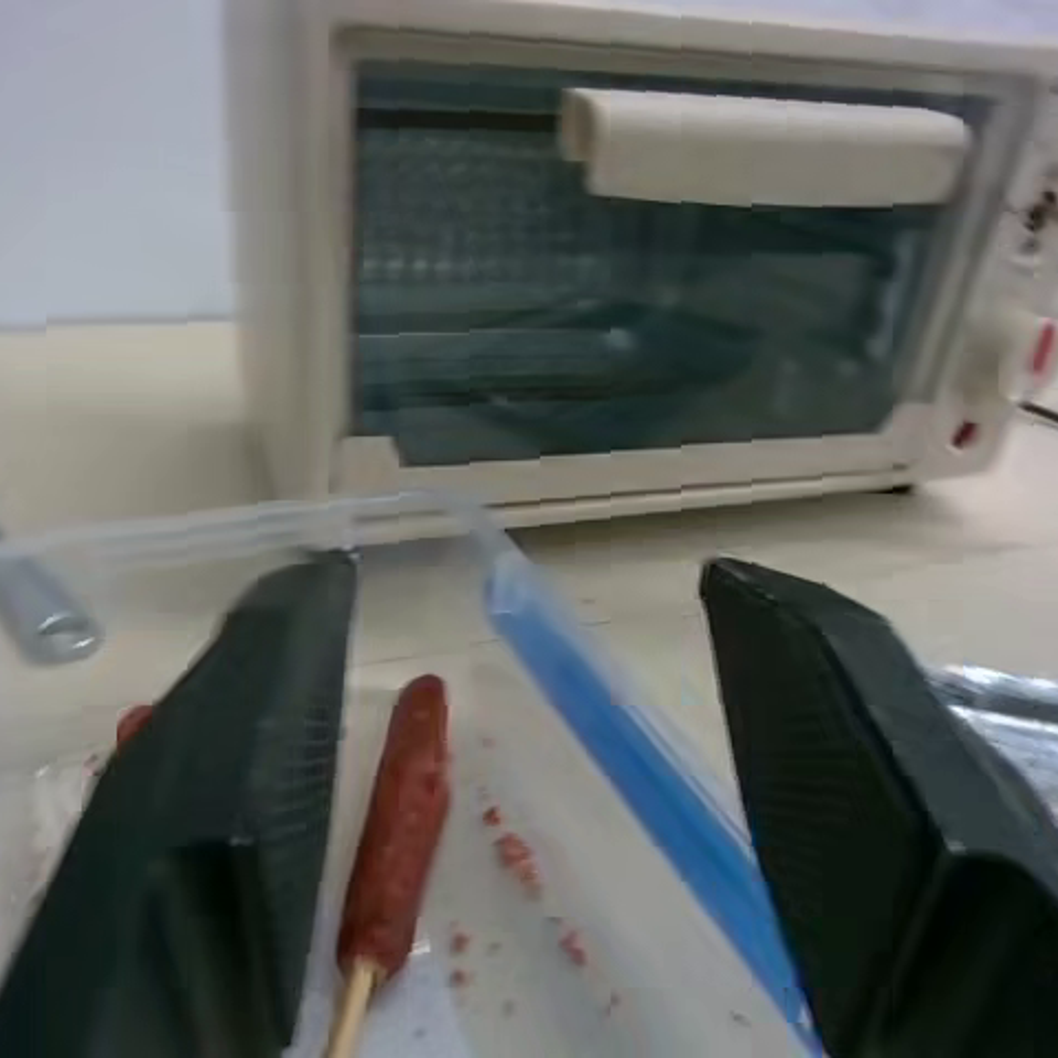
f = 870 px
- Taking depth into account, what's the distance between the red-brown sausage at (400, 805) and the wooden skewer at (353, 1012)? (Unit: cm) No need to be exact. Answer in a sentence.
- The wooden skewer at (353, 1012) lies at a distance from the red-brown sausage at (400, 805) of about 4 cm.
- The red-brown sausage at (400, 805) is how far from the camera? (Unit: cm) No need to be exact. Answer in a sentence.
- Looking through the camera, the red-brown sausage at (400, 805) is about 19 cm away.
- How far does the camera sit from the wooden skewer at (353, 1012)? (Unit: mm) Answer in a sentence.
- Looking through the camera, the wooden skewer at (353, 1012) is about 166 mm away.
